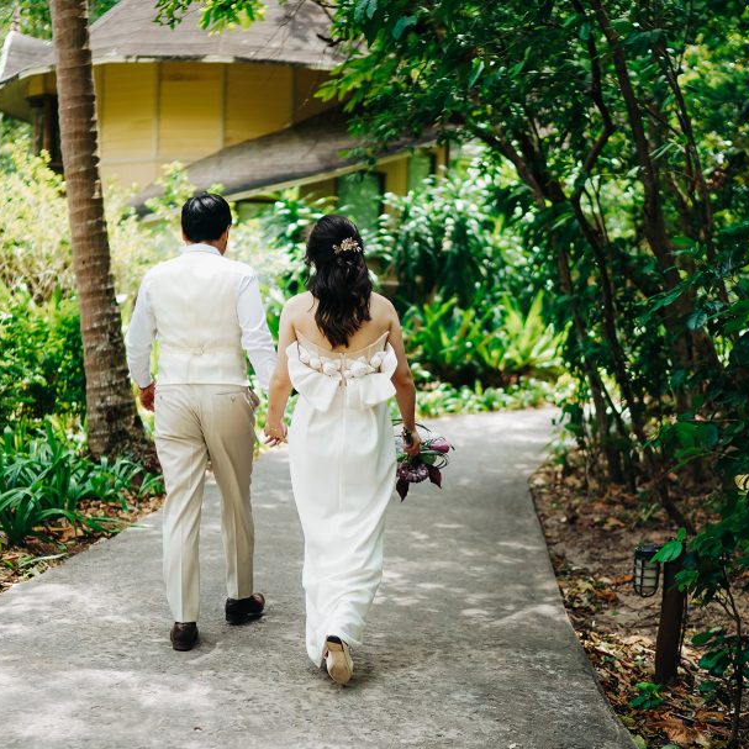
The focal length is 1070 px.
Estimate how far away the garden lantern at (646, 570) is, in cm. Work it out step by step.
Edge pixels: (647, 544), (645, 597)
Real size: about 25.7 cm
Size in pixels = sqrt((647 - 645)^2 + (597 - 544)^2) = 53 px
Depth = focal length * real size / size in pixels = 1070 * 25.7 / 53 = 518.8 cm
